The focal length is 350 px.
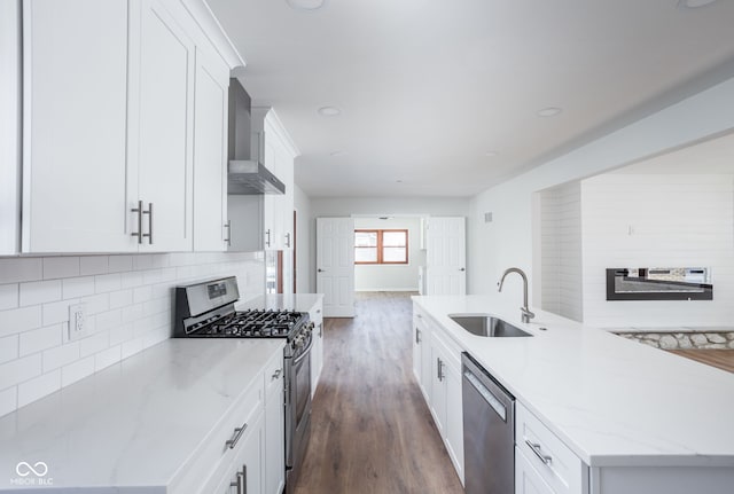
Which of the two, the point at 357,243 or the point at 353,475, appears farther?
the point at 357,243

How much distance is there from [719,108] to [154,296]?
3538 millimetres

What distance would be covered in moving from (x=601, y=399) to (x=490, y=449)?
21.0 inches

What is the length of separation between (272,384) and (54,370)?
0.79 meters

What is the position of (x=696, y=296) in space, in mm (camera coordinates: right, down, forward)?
(4692, 702, 4992)

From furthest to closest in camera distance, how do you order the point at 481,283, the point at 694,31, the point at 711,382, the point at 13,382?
the point at 481,283 → the point at 694,31 → the point at 711,382 → the point at 13,382

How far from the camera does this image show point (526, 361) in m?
1.56

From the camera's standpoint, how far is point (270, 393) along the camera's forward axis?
159cm

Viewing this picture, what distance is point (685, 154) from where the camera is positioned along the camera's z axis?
12.8ft

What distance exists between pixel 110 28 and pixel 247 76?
3.97 feet

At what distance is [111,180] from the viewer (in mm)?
1004

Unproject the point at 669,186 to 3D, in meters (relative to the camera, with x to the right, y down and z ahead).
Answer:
(4.35, -0.88, 5.05)

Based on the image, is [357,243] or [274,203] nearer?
[274,203]

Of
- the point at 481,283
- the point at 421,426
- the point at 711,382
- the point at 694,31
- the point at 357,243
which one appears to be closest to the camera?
the point at 711,382

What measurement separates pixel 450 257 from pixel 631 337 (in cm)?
340

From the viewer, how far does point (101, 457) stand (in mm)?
796

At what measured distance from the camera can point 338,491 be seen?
2.01 m

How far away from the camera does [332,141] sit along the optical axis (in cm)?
351

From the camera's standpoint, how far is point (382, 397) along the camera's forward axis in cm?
324

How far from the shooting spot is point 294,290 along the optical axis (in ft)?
19.2

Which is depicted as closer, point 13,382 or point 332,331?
point 13,382

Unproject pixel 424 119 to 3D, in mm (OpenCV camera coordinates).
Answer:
(484, -1063, 2930)

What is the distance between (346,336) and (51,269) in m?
4.64
